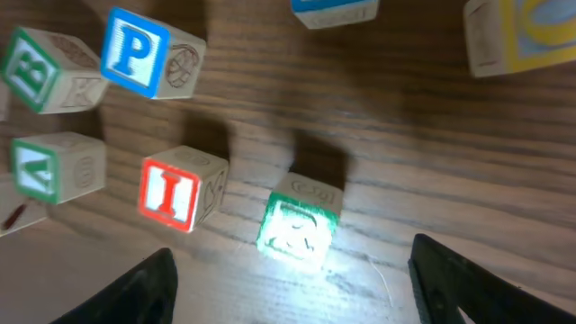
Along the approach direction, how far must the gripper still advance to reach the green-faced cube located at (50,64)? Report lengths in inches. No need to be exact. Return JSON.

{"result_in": 3}

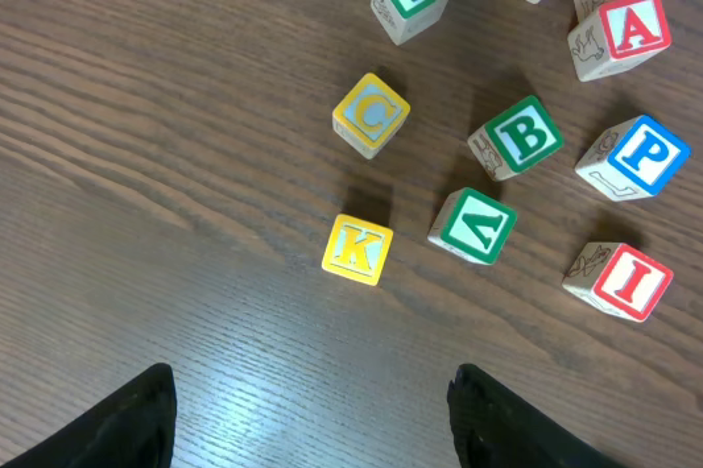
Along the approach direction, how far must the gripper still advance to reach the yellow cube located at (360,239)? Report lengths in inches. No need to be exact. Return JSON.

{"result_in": 5}

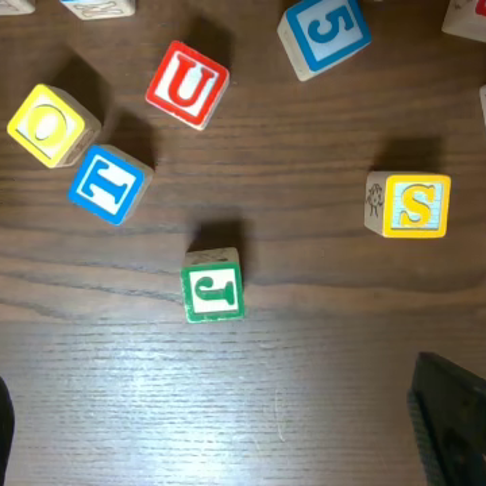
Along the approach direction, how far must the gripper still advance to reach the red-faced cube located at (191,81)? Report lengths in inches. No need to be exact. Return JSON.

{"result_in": 6}

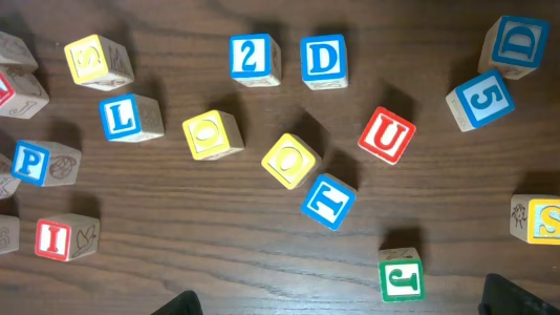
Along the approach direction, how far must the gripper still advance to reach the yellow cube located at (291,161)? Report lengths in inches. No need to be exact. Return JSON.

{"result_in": 6}

